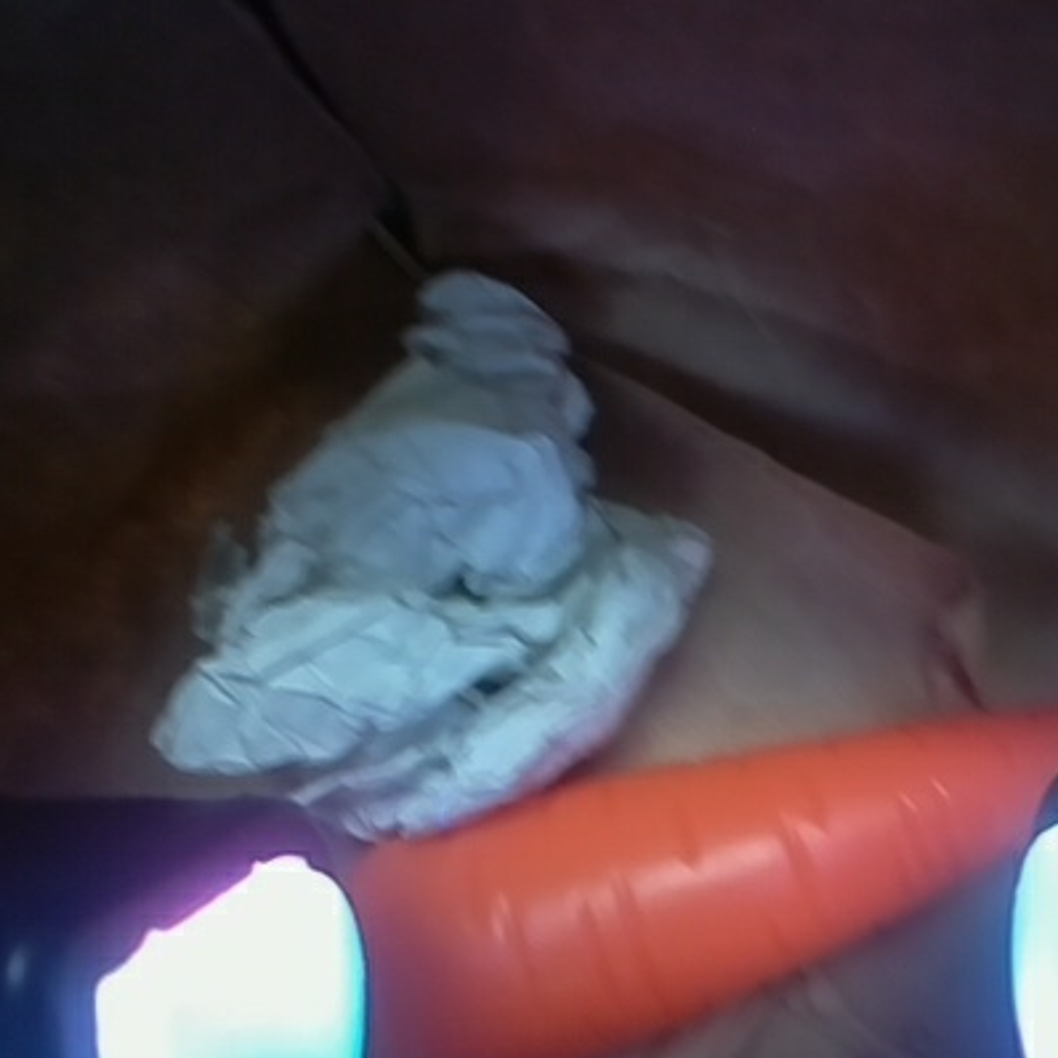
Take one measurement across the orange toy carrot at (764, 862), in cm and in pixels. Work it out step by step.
Physical size ~ 2.3 cm
Edge pixels: (731, 758), (797, 966)
Size in pixels = sqrt((797 - 731)**2 + (966 - 758)**2) = 218 px
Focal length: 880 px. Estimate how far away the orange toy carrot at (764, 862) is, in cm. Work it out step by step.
Depth = focal length * physical size / size in pixels = 880 * 2.3 / 218 = 9.3 cm
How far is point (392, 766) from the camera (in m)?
0.09
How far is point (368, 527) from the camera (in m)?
0.09
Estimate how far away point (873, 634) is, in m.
0.12
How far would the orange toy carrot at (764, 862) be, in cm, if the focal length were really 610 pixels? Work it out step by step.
Depth = focal length * physical size / size in pixels = 610 * 2.3 / 218 = 6.4 cm
